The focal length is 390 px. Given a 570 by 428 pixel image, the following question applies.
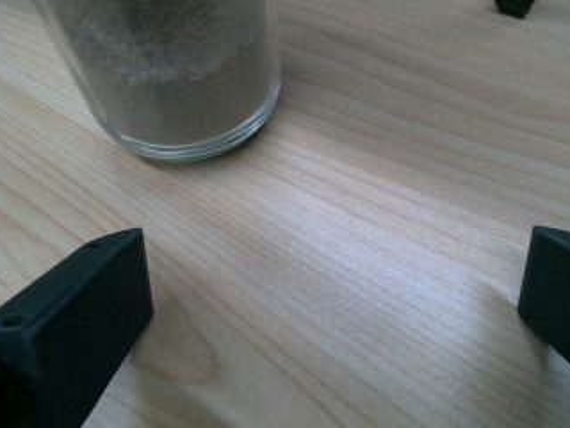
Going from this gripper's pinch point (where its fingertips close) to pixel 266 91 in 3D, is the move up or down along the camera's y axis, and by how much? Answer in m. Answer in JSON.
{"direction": "up", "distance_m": 0.055}

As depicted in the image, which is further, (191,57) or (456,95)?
(456,95)

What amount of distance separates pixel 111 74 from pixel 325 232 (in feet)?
0.291

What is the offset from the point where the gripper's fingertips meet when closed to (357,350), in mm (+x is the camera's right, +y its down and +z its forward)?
(10, 36, 7)

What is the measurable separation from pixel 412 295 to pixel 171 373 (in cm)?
8.0

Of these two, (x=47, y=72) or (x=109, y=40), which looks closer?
(x=109, y=40)

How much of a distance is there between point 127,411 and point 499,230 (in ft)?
0.451

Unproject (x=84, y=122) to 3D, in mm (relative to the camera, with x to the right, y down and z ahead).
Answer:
(-89, -41, 175)

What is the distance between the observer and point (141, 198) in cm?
15.1

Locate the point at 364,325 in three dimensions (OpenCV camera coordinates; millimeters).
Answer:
(26, 36, 123)

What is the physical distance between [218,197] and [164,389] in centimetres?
6.9

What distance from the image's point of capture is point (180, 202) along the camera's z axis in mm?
150

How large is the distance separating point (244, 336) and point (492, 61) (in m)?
0.181

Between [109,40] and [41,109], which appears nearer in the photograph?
[109,40]

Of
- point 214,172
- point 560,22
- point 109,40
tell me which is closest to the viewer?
point 109,40

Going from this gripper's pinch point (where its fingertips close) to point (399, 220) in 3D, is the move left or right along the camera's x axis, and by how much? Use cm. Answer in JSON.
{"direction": "right", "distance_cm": 3.0}

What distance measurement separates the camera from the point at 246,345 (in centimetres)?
12.2

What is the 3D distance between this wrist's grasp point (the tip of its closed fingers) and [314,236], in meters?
0.029

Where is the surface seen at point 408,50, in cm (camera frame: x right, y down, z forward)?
(6.5, -8.5, 20.0)

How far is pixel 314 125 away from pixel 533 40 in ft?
0.453

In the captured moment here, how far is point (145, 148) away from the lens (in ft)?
0.501

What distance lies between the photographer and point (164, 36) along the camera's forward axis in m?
0.114

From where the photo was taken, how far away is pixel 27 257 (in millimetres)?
140

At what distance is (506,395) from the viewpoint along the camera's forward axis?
111 millimetres

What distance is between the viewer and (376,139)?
0.546ft

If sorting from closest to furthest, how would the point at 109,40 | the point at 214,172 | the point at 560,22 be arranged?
the point at 109,40 → the point at 214,172 → the point at 560,22

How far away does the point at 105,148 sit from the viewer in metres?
0.165
